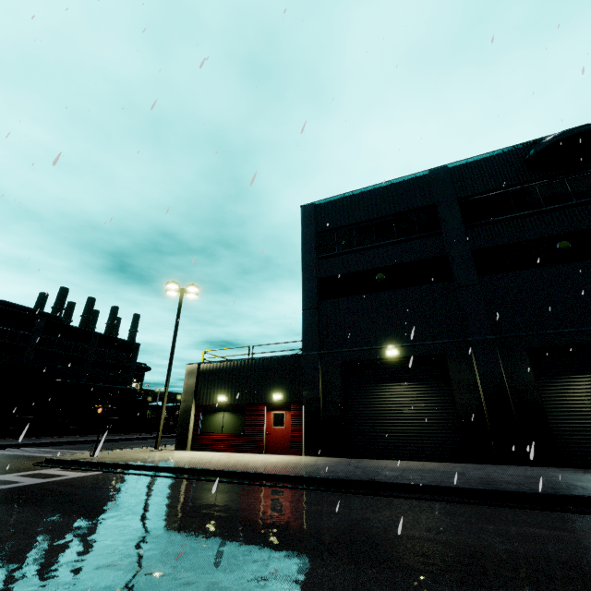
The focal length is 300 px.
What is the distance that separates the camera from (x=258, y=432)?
15648 millimetres

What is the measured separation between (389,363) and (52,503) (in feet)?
42.8

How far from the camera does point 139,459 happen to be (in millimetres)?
13008

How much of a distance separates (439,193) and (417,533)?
15.9 meters

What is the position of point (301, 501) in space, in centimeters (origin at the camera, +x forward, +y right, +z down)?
(718, 15, 501)

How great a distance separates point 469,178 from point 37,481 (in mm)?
22784

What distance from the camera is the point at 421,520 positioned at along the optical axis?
5.83 m

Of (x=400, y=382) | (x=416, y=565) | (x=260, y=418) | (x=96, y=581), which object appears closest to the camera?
(x=96, y=581)

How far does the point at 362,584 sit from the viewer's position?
3.55 metres

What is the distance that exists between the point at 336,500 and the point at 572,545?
4.39 metres

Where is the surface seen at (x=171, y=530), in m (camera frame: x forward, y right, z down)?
(5.29, -2.22, 4.21)

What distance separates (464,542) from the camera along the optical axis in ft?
15.6

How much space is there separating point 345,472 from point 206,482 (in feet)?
14.8

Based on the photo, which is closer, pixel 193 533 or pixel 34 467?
pixel 193 533

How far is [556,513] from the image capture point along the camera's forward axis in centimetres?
623

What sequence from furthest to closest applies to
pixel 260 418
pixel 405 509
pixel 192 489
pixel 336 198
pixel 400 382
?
pixel 336 198
pixel 260 418
pixel 400 382
pixel 192 489
pixel 405 509

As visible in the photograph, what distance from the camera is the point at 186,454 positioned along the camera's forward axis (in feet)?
48.6

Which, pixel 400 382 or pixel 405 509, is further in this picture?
pixel 400 382

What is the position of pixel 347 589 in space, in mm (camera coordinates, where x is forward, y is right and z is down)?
(3430, 606, 3414)

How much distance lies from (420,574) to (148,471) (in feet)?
34.8

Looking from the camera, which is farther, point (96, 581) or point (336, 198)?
point (336, 198)

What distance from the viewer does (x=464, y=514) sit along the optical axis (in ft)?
20.3

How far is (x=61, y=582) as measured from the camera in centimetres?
359
